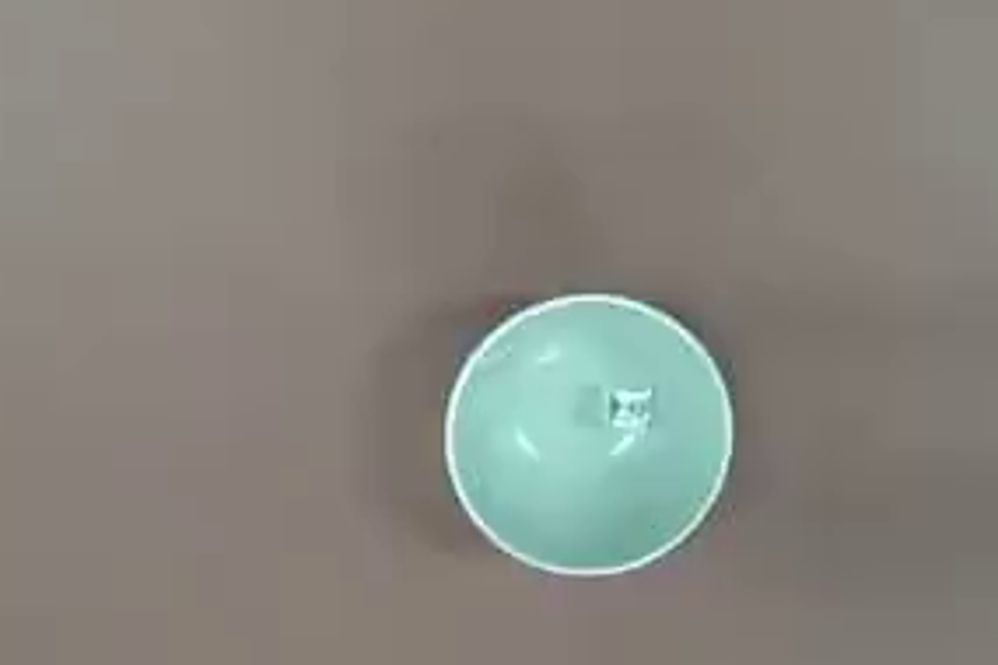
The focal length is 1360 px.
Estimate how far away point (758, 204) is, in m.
0.608
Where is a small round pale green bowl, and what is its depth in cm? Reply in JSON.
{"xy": [590, 411], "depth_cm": 61.3}
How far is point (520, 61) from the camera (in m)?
0.599
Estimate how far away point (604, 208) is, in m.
0.610
